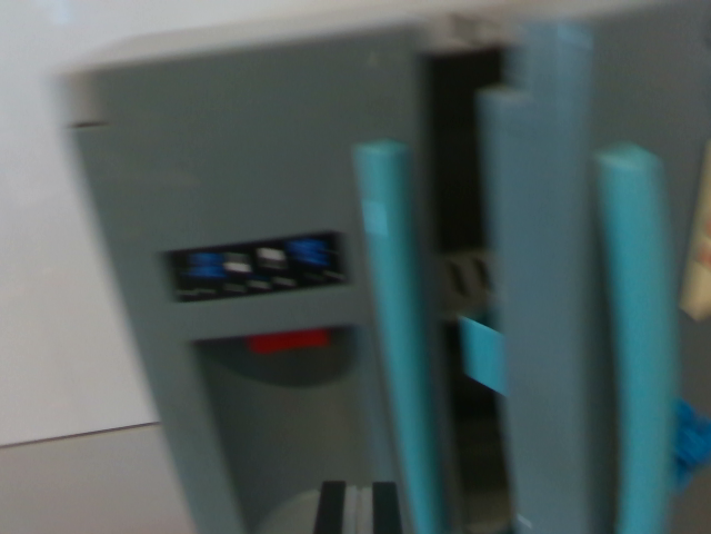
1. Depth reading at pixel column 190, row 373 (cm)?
36.4
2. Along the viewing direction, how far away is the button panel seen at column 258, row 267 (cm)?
33.6
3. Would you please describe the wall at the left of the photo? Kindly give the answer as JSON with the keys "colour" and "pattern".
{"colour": "white or pale grey", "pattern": "plain"}
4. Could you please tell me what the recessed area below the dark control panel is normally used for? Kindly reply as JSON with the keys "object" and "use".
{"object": "dispenser recess", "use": "filling a cup with water or ice"}
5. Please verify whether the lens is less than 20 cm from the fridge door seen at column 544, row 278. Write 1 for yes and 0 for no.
0
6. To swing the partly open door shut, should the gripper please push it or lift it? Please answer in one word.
Push
